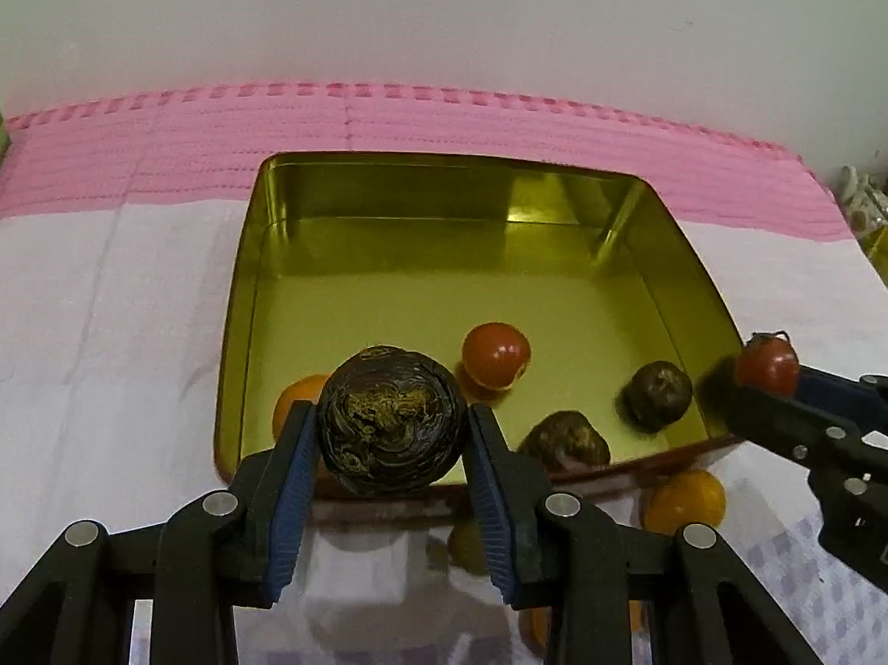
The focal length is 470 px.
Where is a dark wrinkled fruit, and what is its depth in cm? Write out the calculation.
Pixel: (393, 410)
Edges: (317, 420), (462, 420)
Size in the image = 462 - 317 = 145 px
Physical size: about 3.5 cm
Depth = focal length * physical size / size in the image = 470 * 3.5 / 145 = 11.3 cm
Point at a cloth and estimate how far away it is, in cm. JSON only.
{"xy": [1, 386], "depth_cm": 18.4}
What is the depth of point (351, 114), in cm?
36.0
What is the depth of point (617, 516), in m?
0.176
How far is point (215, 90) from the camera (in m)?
0.368
